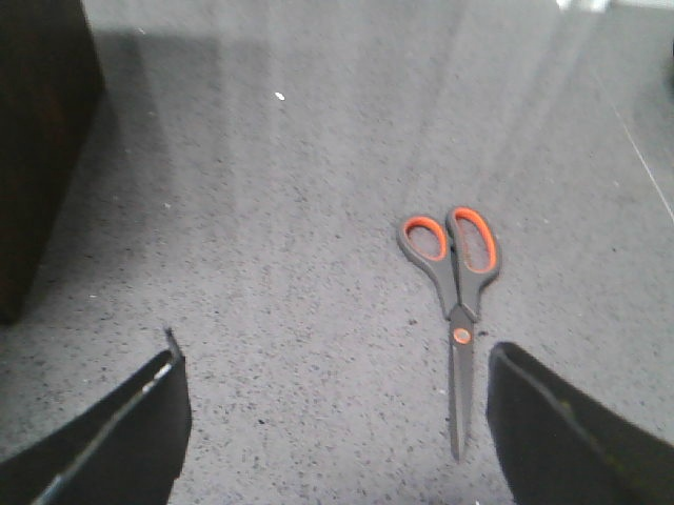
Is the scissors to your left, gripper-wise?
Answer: no
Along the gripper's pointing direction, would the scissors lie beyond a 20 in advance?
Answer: no
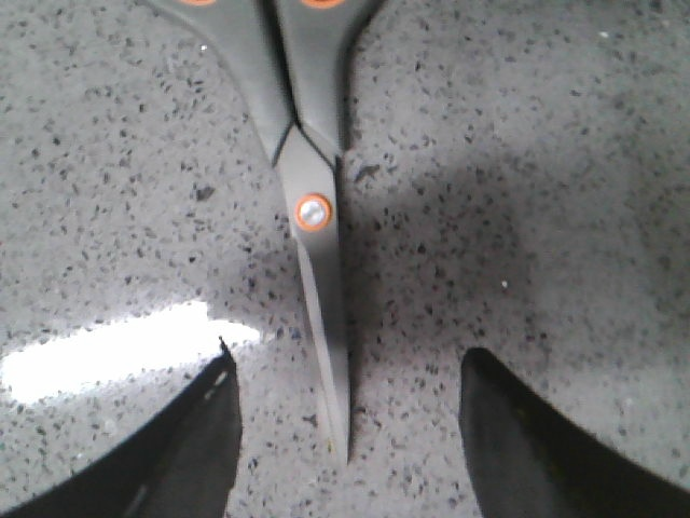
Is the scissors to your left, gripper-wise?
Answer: yes
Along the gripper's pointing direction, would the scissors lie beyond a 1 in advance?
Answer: yes
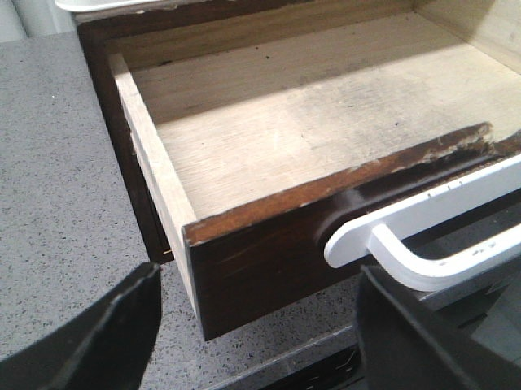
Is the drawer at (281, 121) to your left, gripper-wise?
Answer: no
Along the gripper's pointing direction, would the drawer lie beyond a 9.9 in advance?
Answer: no
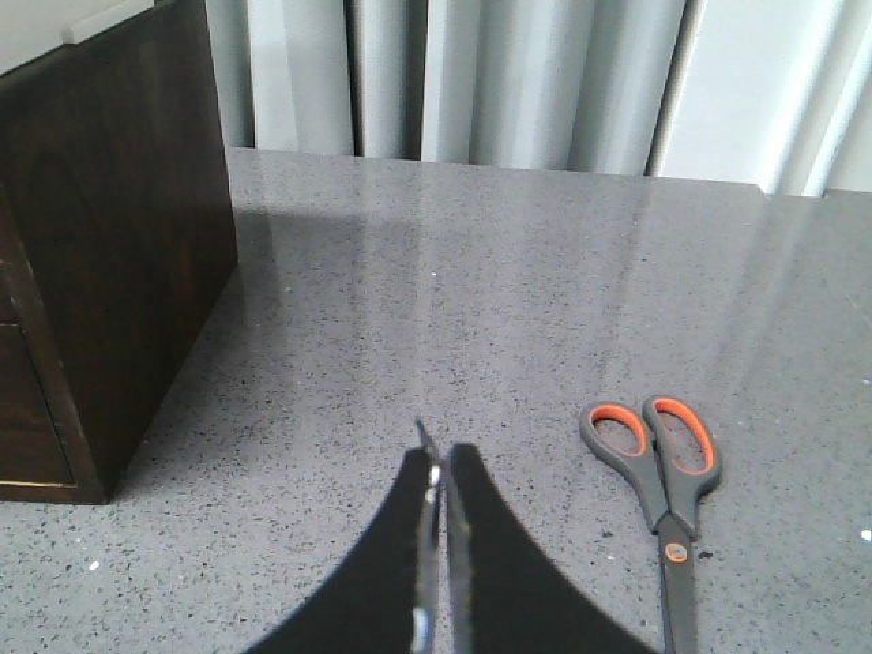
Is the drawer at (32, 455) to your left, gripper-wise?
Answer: yes
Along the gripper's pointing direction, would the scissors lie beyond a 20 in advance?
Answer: no
